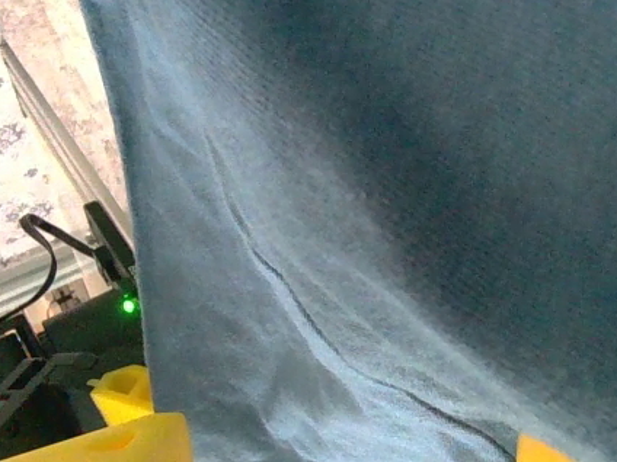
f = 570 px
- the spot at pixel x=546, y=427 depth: 0.077 m.
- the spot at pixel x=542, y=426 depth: 0.078 m.
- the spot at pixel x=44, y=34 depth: 0.328 m.
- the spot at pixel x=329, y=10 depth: 0.087 m.
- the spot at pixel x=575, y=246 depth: 0.073 m.
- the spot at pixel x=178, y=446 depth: 0.090 m.
